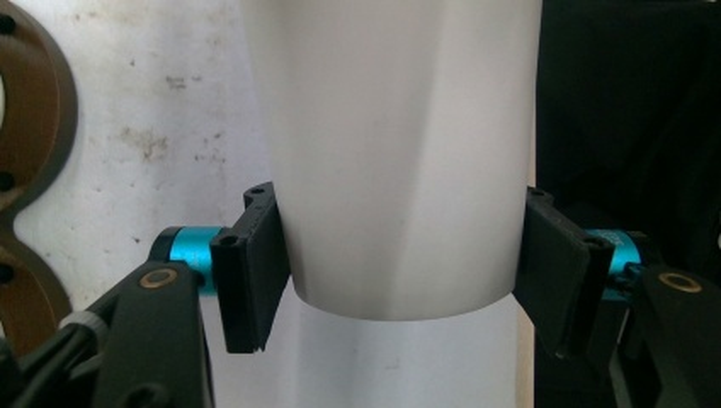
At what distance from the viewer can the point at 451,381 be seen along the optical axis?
6.99 inches

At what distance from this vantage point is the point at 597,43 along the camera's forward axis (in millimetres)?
298

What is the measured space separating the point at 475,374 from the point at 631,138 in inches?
10.07

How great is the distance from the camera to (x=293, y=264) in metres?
0.078

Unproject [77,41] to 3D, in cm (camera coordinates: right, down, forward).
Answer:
(-12.7, -7.3, 16.4)

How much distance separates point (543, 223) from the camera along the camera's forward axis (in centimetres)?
7.5

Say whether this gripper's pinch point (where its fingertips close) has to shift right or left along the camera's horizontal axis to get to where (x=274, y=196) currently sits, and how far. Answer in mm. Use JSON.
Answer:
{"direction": "left", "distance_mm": 29}

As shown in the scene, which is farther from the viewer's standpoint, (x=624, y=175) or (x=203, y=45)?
(x=624, y=175)

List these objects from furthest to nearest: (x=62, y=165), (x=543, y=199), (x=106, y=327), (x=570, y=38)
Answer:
(x=570, y=38)
(x=62, y=165)
(x=543, y=199)
(x=106, y=327)

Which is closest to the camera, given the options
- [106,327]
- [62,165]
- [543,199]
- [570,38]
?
[106,327]

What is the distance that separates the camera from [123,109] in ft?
0.544

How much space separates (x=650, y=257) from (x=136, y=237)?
184mm

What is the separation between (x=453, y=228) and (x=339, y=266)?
21 mm

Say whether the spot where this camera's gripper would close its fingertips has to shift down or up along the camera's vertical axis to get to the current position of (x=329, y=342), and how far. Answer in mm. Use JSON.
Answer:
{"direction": "down", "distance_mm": 58}

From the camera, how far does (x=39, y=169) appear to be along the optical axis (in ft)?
0.501

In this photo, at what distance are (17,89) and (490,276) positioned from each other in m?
0.195

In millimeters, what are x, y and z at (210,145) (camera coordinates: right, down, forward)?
(-69, -27, 169)

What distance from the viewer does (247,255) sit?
0.220 feet

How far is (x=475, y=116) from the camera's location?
60 millimetres

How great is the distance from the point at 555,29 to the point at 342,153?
0.320 metres

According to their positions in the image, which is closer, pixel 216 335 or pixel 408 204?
pixel 408 204

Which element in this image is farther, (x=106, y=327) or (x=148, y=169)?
(x=148, y=169)

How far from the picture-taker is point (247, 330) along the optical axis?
0.229 feet

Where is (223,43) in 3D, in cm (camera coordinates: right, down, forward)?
(-6.3, -7.4, 16.9)

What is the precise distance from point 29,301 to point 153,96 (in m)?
0.101

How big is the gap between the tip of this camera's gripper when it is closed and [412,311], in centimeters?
4.8

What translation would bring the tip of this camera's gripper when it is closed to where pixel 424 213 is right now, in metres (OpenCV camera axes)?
(0.001, -0.006, -0.051)
